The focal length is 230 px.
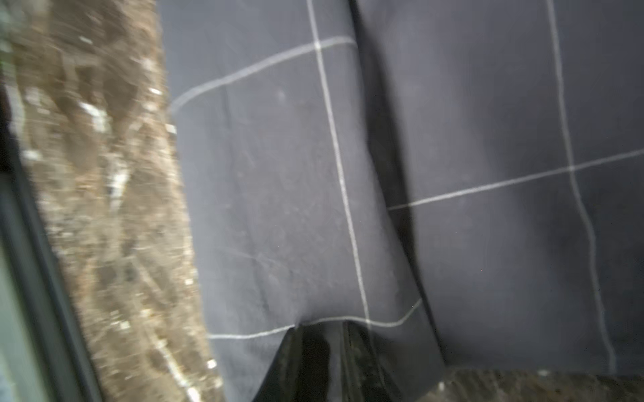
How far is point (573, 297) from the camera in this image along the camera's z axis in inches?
3.16

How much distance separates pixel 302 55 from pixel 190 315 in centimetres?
15.2

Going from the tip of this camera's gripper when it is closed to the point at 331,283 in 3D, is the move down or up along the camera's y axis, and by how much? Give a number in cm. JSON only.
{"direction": "up", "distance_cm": 2.2}

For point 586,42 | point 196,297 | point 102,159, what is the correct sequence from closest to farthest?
point 586,42, point 196,297, point 102,159

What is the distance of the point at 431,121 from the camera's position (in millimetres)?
89

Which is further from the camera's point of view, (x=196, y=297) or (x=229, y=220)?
(x=196, y=297)

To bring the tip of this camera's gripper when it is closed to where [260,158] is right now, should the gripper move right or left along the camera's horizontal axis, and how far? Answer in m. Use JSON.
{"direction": "left", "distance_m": 0.024}

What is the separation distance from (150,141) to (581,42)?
215 mm

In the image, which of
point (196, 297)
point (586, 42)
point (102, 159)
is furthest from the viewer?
point (102, 159)

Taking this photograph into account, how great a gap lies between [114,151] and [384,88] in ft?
0.610

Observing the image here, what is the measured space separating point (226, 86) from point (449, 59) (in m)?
0.089

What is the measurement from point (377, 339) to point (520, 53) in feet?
0.363

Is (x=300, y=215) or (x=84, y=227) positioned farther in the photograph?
(x=84, y=227)

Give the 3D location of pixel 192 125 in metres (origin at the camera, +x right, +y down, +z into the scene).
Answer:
(-0.056, -0.033, 0.100)

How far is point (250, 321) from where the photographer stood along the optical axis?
0.094m

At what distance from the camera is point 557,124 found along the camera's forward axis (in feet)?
0.259

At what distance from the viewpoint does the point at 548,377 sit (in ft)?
0.293

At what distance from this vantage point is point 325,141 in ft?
0.281

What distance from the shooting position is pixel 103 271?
0.167 m

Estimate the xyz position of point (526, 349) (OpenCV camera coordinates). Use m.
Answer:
(0.079, 0.051, 0.085)

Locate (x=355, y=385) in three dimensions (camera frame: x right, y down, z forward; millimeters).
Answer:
(10, 48, 64)

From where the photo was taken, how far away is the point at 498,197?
8.5 cm

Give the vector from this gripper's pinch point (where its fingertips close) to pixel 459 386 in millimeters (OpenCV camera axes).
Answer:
(61, 23, 3)

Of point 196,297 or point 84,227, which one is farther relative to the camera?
point 84,227

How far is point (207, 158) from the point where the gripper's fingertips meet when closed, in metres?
0.085

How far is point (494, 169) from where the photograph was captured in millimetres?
85

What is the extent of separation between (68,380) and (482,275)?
288 mm
